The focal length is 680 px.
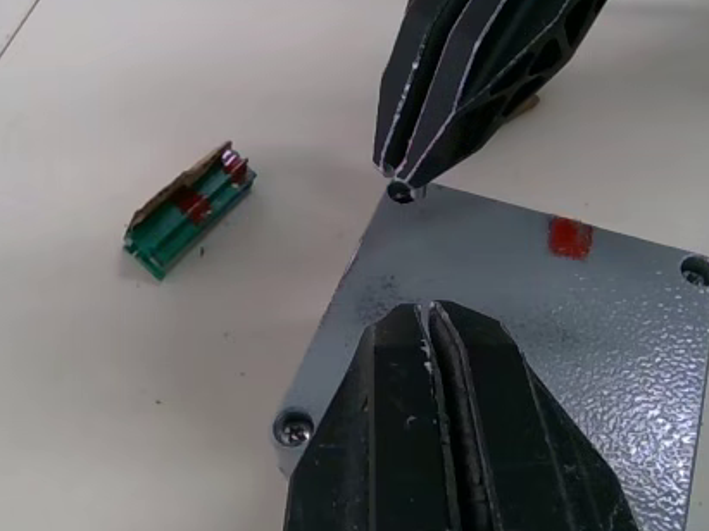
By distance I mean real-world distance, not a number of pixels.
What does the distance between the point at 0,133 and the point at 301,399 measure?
0.20 metres

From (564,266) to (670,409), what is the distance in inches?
1.32

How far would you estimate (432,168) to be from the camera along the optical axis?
136 mm

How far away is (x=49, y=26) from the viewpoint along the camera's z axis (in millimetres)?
288

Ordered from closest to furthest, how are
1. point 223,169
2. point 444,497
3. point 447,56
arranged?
point 444,497 → point 447,56 → point 223,169

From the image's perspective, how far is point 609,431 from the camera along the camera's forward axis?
0.390 feet

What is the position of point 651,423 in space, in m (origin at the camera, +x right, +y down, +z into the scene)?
(0.053, 0.028, 0.120)

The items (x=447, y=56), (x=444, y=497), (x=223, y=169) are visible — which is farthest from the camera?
(x=223, y=169)

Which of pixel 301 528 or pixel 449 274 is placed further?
pixel 449 274

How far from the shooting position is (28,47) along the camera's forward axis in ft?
0.92

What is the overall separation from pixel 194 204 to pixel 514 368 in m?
0.16

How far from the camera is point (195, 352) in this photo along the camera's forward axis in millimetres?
204

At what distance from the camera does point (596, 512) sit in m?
0.06

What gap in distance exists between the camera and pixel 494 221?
139mm

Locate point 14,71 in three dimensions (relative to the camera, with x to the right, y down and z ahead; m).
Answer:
(-0.137, -0.078, 0.272)

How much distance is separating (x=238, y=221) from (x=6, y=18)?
0.516 ft

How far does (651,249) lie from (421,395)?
9.1 cm

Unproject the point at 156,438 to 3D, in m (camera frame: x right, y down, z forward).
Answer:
(-0.055, 0.049, 0.188)

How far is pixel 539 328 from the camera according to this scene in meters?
0.13

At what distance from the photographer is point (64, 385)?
19.9 centimetres

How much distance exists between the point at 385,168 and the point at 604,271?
49 millimetres

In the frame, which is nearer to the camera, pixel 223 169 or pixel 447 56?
pixel 447 56
